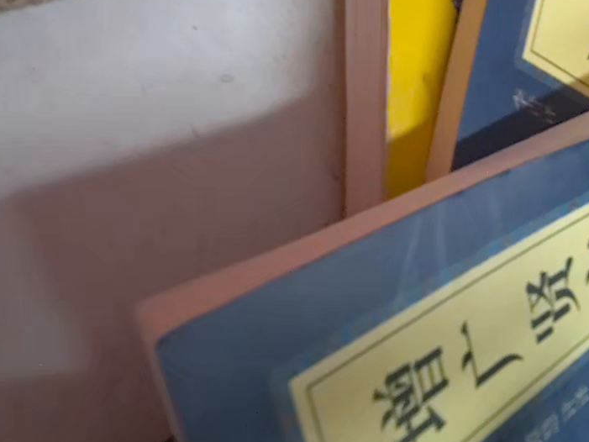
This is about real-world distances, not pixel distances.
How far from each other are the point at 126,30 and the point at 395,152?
5.5 cm

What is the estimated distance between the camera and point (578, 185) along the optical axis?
0.324ft

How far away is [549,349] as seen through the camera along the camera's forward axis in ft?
0.331

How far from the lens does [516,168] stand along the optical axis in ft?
0.300

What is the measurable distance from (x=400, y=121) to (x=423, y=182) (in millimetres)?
14

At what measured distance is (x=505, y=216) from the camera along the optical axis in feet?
0.303

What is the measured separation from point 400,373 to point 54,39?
0.081 metres

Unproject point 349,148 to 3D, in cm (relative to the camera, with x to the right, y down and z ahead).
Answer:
(1.3, -1.5, 12.8)

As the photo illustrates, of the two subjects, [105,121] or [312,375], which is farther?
[105,121]

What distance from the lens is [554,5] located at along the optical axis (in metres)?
0.118

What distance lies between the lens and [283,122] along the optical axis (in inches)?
5.08

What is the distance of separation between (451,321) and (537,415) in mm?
29

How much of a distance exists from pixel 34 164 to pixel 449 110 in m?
0.075

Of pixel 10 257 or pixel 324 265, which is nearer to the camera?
pixel 324 265

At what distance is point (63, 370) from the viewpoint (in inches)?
4.45

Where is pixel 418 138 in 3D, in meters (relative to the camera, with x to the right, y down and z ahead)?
(0.026, -0.016, 0.117)

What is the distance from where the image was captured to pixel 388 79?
0.112m

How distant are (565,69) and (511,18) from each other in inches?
0.85

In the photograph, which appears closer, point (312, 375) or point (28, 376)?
point (312, 375)

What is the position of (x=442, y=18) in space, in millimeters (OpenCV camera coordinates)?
(32, -41, 115)

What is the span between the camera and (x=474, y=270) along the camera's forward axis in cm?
9.1
